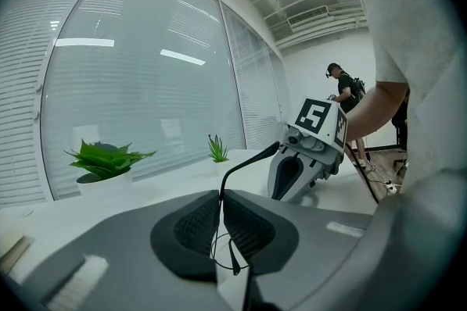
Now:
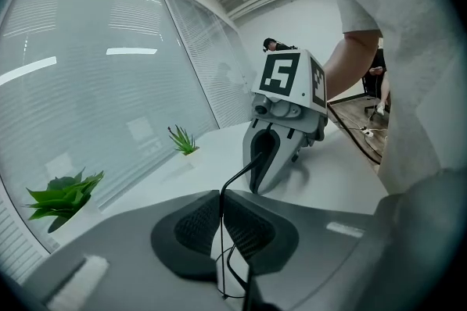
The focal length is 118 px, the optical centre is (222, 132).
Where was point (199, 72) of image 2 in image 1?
[241, 92]
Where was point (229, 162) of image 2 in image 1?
[251, 177]
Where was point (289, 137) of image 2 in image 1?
[310, 166]
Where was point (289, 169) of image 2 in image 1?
[302, 195]
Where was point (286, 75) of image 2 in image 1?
[318, 118]
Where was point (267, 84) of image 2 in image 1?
[301, 121]
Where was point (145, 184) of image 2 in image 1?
[169, 175]
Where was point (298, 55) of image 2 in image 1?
[329, 104]
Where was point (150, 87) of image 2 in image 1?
[197, 95]
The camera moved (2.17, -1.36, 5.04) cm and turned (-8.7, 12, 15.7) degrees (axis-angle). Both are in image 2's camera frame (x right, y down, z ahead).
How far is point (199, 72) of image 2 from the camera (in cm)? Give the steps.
Same point in image 1: (241, 92)
Lens distortion: small
Corrected for the turn = (241, 92) rotated by (8.7, -12, -15.7) degrees = (202, 71)
Disparity in x = 202 - 199 = 3 px, too small to triangulate
Depth by eye ~ 83.4 cm
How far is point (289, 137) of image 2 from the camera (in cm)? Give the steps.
Same point in image 1: (310, 166)
Lens distortion: too large to triangulate
Depth by eye ~ 14.2 cm
